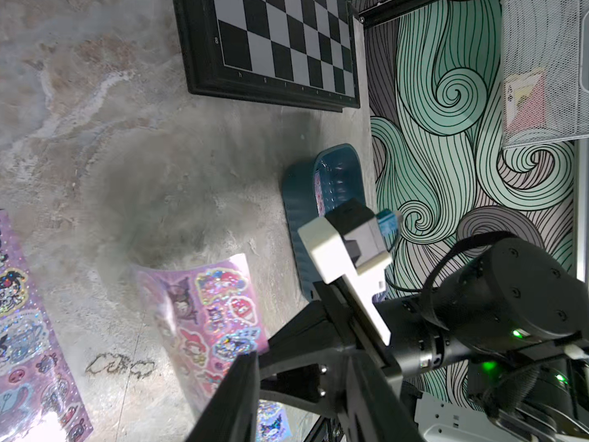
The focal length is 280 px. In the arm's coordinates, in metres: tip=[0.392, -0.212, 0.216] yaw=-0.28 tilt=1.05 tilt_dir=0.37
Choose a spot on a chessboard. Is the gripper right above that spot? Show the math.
Chessboard: pixel (266, 22)
Going straight down, the gripper lands at: (88, 290)
Offset right in the picture ≈ 0.148 m
Offset up in the picture ≈ 0.276 m
Picture right, in the arm's axes = (cos(yaw), sin(yaw)) = (cos(-0.28), sin(-0.28)) = (0.961, -0.276)
Picture up, in the arm's axes = (-sin(yaw), cos(yaw)) = (0.276, 0.961)
Move = offset right × picture right + offset up × picture up = 0.148 × (0.961, -0.276) + 0.276 × (0.276, 0.961) = (0.218, 0.224) m
Goal = tip + move = (0.392, -0.212) + (0.218, 0.224) = (0.610, 0.012) m
Length of the move = √(0.218² + 0.224²) = 0.313 m
Lined up (within 0.02 m)? 0.313 ≥ 0.02, so no
